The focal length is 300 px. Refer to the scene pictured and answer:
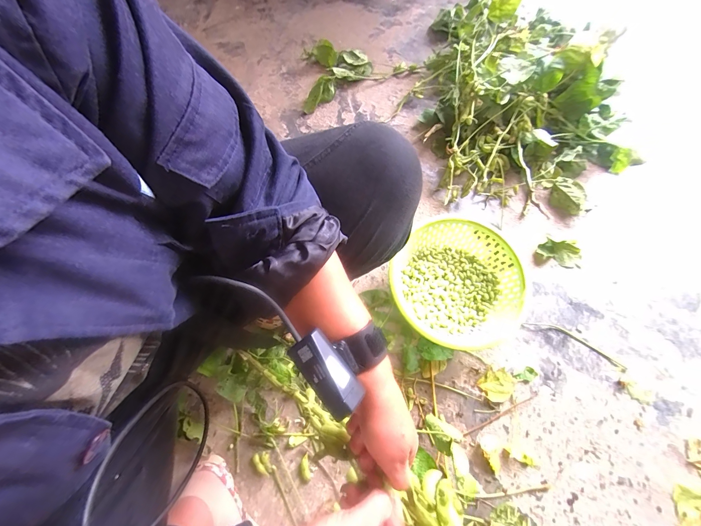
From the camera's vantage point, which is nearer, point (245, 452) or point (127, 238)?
point (127, 238)

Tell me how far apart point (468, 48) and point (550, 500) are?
42.94 inches

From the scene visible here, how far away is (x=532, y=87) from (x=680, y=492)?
89.5 cm

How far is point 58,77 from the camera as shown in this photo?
4.97 inches

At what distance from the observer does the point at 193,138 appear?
19.0 cm

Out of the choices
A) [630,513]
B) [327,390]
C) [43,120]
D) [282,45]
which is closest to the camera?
[43,120]

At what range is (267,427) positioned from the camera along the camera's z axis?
59.8 cm

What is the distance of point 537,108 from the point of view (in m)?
0.76

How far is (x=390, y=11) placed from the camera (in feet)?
3.27

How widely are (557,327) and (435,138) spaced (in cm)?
56.5

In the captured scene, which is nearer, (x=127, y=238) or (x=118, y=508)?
(x=127, y=238)

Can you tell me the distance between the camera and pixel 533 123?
0.78 m

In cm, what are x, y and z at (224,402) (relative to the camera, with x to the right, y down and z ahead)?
(-26.1, 28.9, 61.9)

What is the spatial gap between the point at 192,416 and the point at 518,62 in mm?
1077

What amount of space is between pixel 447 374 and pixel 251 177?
583 mm

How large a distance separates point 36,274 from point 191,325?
0.18 meters

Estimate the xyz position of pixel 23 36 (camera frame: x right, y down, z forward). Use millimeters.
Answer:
(-125, -86, 114)

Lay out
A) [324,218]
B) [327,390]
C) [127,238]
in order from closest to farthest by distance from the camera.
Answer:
[127,238], [327,390], [324,218]

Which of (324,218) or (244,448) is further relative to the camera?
(244,448)

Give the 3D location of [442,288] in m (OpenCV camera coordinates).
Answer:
(0.207, 0.057, 0.675)

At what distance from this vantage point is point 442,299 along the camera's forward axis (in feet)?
2.20

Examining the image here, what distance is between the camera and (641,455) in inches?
23.48

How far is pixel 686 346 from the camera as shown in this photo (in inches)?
26.20
